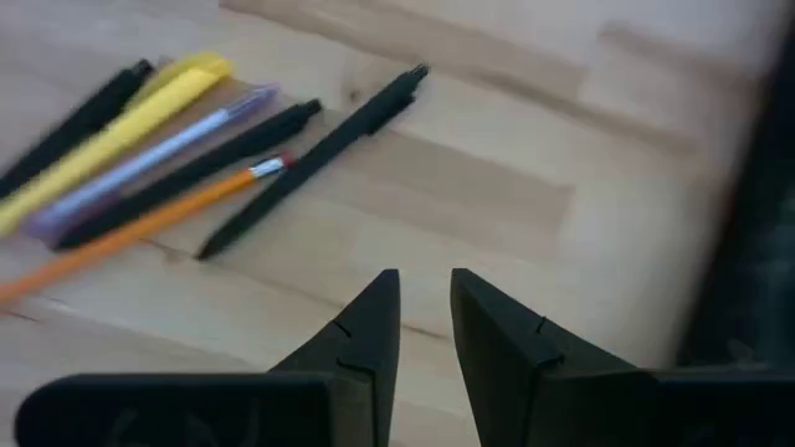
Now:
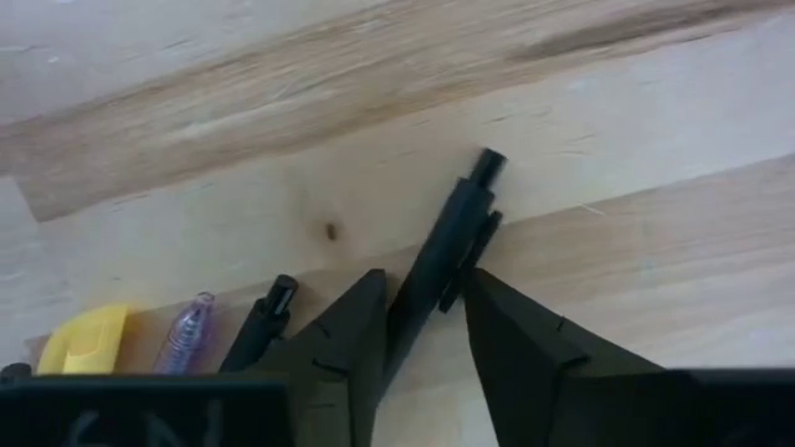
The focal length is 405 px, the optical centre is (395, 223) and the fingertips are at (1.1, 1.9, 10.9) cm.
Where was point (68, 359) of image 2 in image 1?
[179, 77]
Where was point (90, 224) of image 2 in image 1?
[243, 20]
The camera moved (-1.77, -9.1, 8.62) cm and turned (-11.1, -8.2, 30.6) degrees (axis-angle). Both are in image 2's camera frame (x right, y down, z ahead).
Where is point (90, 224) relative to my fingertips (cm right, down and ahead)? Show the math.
Match in image 1: (243, 20)
Lens distortion: small
Without the rotation = (243, 20) rotated by (11.1, 8.2, -30.6) degrees = (188, 31)
Parallax in y = 31 - 224 = -193 px
Pixels from centre = 31 - 223 = -192 px
Depth = (focal length * move down - pixels from centre * move ahead) / parallax = (405 * (-9.1) - (-192) * 8.62) / (-193) = (-3685.5 - (-1655.04)) / (-193) = -2030.46 / (-193) = 10.5 cm
Right of the camera = (x - centre x) * depth / focal length = (90 - 395) * 10.5 / 405 = -7.9 cm
Down from the camera = (y - centre y) * depth / focal length = (224 - 223) * 10.5 / 405 = 0.0 cm
From the fingertips = (right, down, depth) - fingertips = (-7.9, 0.0, 10.5) - (1.1, 1.9, 10.9) = (-9.0, -1.9, -0.4) cm
Is that point where the fingertips would close? no
